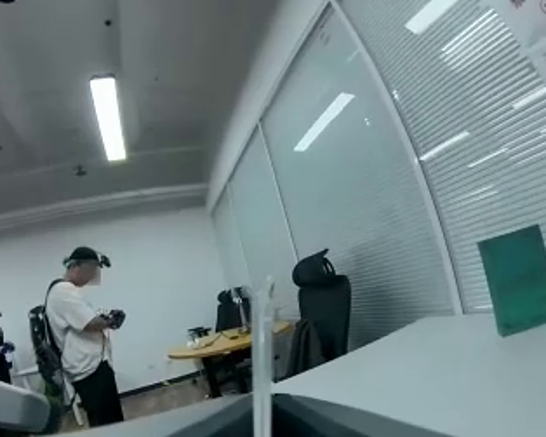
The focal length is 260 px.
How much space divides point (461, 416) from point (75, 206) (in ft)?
13.991

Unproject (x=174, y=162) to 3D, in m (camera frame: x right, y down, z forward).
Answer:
(-1.532, -0.904, 4.051)

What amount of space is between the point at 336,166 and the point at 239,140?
1478 millimetres

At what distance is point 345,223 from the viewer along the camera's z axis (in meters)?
1.445

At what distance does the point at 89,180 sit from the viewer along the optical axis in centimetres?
349.4

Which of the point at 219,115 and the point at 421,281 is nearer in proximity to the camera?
the point at 421,281

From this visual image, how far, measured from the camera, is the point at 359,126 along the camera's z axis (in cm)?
128.4

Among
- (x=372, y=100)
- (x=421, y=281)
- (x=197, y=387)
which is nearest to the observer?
(x=421, y=281)

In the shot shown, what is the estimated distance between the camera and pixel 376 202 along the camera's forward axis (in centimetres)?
122.5

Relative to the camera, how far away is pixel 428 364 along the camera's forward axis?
0.520 m

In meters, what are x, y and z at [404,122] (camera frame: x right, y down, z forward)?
(0.541, -0.415, 1.033)

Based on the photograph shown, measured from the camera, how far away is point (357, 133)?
1.298 metres

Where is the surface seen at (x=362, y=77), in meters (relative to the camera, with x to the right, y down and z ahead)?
(0.428, -0.700, 1.216)

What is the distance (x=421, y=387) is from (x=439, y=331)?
1.272 ft

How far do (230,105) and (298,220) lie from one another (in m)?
1.662

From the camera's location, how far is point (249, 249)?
2.896 metres

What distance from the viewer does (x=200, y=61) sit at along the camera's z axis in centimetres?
292.0

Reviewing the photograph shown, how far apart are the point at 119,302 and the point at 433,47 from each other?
4.242 m

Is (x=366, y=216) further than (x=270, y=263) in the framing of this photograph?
No

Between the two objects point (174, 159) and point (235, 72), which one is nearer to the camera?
point (235, 72)

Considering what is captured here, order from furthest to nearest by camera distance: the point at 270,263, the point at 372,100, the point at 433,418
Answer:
the point at 270,263 → the point at 372,100 → the point at 433,418

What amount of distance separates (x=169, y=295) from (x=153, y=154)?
2.061m

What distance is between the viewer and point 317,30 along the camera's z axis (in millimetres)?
1466
